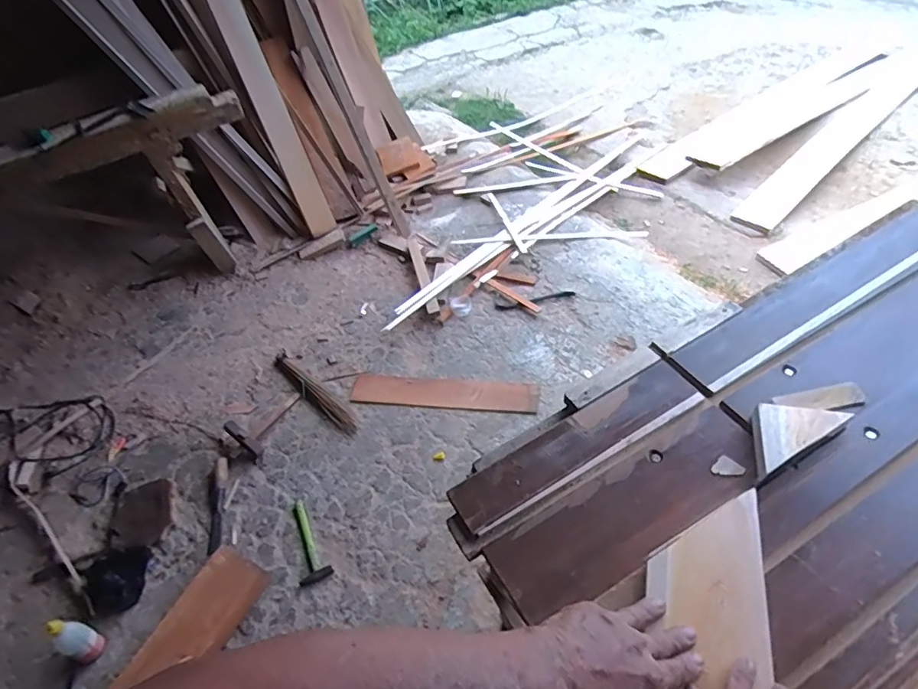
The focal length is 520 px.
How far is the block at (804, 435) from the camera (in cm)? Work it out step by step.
Endpoints: (756, 477), (853, 415)
True span ≈ 13.3 cm
Span in the image = sqrt((853 - 756)^2 + (477 - 415)^2) = 115 px
Distance from the camera = focal length * true span / span in the image = 520 * 13.3 / 115 = 60.1 cm
